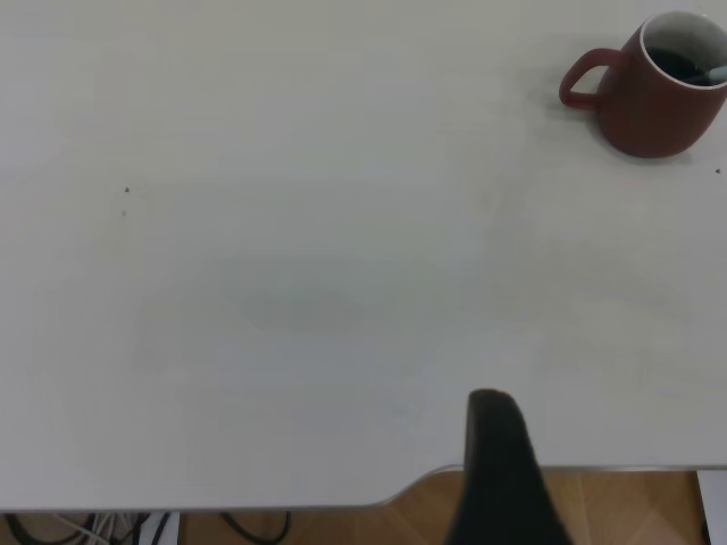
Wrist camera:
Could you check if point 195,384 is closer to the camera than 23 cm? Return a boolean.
false
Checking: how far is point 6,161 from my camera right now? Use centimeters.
53.6 cm or so.
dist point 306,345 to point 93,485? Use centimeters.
Roughly 15.9 cm.
